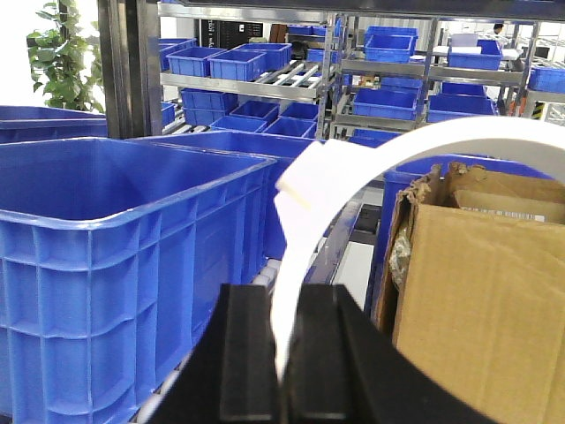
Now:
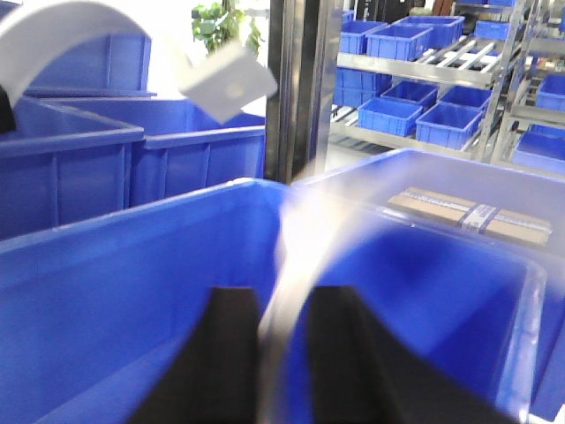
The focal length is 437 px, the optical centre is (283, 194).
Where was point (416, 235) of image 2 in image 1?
[209, 156]
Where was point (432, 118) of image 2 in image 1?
[275, 130]
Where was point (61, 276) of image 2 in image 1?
out of view
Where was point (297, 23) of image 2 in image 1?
[123, 31]
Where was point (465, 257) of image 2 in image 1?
[238, 164]
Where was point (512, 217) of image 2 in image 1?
hidden
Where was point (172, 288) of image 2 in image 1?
[33, 209]
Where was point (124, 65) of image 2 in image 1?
out of view
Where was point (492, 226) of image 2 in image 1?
hidden
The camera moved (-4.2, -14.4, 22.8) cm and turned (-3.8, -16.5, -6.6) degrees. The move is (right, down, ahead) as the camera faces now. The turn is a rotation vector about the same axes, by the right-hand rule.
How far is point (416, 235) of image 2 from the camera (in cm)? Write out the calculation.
Match in image 1: (209, 156)
Lens distortion: small
Without the rotation = (209, 156) rotated by (3.8, 16.5, 6.6) degrees = (342, 126)
Parallax in y = 126 - 235 = -109 px
Pixels from centre = 126 - 194 = -68 px
Depth = (focal length * move down - pixels from centre * move ahead) / parallax = (437 * (-14.4) - (-68) * 22.8) / (-109) = (-6292.8 - (-1550.4)) / (-109) = -4742.4 / (-109) = 43.5 cm
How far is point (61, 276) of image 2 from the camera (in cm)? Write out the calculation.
Match in image 1: out of view, so can't triangulate
Depth: about 33.3 cm
